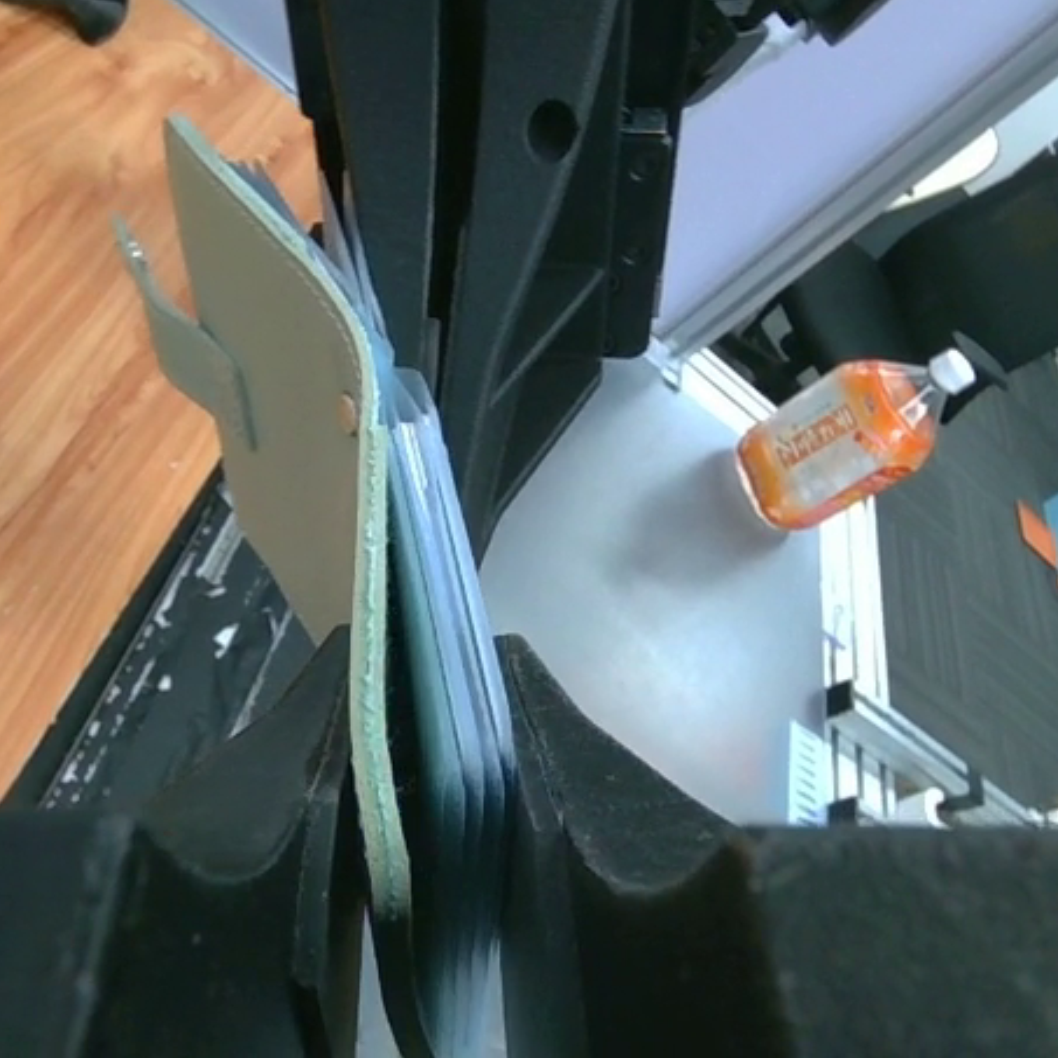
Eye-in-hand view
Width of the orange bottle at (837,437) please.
I'd estimate 10.6 cm.
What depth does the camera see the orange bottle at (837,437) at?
The camera is 82.9 cm from the orange bottle at (837,437).
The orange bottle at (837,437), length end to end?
Approximately 19.9 cm.
